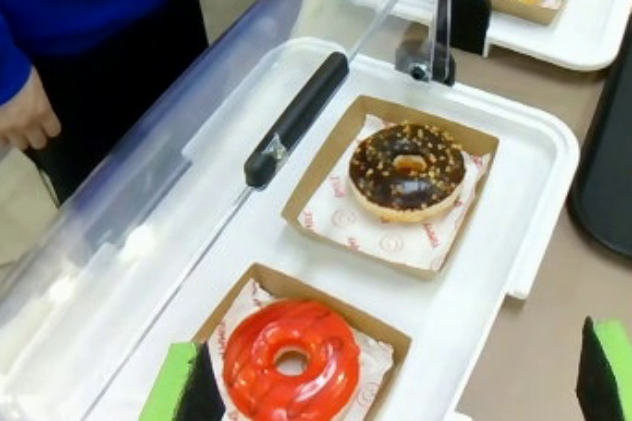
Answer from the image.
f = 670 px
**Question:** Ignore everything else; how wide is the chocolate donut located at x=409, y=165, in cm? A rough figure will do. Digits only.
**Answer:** 9

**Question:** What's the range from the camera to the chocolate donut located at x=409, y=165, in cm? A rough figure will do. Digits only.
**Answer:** 54

